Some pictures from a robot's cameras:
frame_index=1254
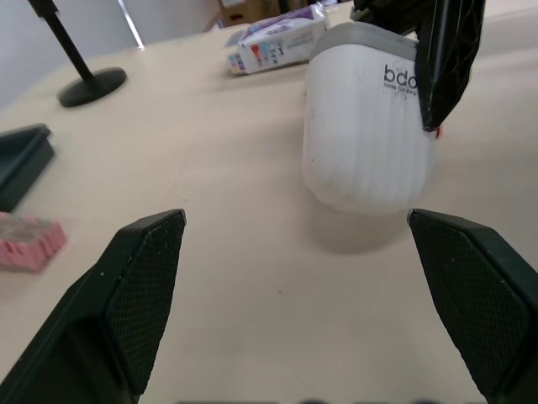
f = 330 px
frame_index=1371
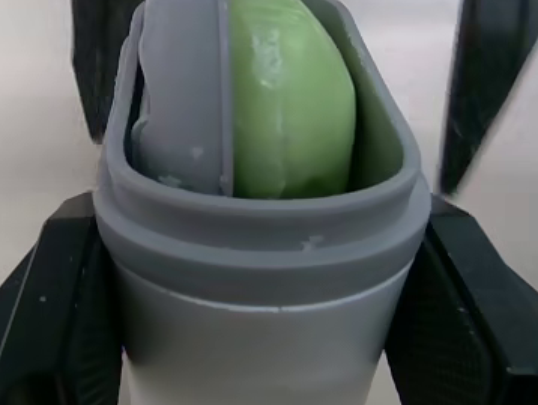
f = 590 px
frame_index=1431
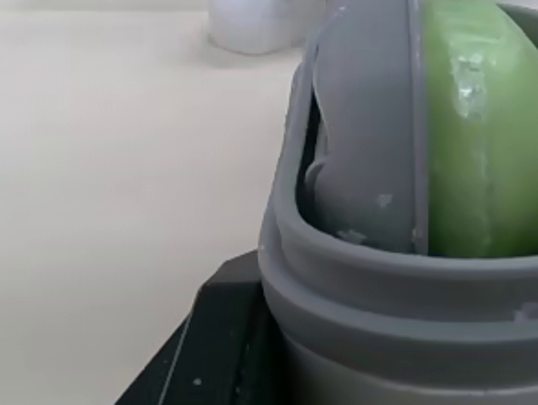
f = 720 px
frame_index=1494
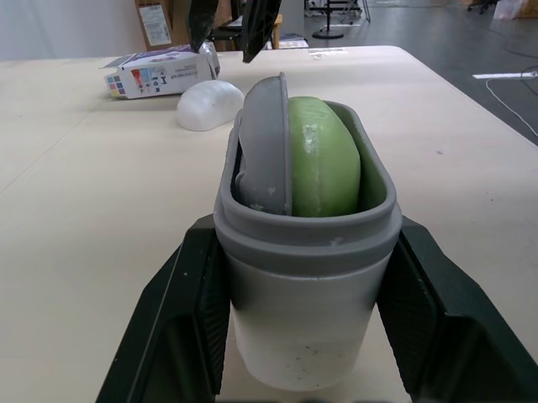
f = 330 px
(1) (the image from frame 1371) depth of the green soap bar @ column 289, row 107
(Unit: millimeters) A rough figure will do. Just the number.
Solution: 72
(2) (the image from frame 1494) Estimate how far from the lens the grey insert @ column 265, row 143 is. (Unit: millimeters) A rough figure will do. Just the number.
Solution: 71
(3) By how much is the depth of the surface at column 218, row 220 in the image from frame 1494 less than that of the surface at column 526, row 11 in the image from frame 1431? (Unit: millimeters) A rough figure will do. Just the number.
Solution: 20
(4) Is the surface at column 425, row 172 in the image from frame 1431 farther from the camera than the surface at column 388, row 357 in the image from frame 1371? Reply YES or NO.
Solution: NO.
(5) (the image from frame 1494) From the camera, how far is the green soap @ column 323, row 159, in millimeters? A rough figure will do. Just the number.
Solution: 72
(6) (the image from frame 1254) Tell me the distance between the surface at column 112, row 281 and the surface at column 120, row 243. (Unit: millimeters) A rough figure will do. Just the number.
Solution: 12
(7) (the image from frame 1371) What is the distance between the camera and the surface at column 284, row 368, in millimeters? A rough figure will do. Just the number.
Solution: 74
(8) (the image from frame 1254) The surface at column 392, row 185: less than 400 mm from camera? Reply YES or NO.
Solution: YES.
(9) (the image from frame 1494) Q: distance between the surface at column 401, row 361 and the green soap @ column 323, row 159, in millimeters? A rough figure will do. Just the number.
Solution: 48
